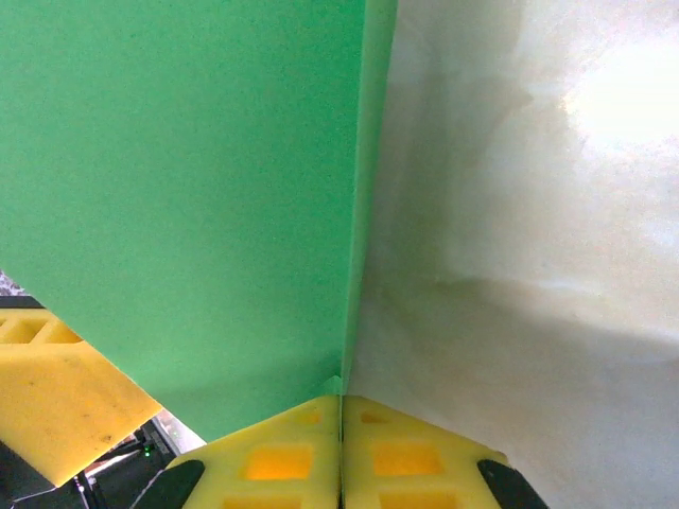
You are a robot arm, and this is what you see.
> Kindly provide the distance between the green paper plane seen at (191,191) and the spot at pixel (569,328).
0.071 m
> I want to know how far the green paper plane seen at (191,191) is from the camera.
0.080 m
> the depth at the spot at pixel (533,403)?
0.075 m
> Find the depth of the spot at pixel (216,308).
0.094 m
